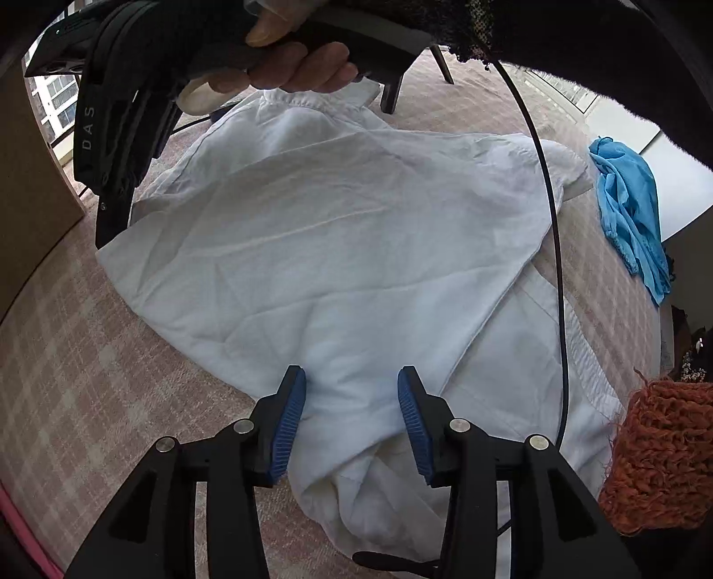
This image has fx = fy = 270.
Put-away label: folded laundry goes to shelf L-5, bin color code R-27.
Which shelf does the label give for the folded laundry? Shelf L-5
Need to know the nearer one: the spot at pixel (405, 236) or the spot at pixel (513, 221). The spot at pixel (405, 236).
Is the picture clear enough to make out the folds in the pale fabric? Yes, the creases and folds in the fabric are clearly visible.
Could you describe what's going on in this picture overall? A wrinkled white garment or cloth is spread over a pinkish plaid surface, with a black gripper's jaws in front of it. A hand at the top holds another black device marked DAS, whose tip is at the cloth's left edge. A blue cloth lies off to the right, and a rust-colored knitted item sits at the lower right.
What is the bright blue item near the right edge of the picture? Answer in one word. Cloth
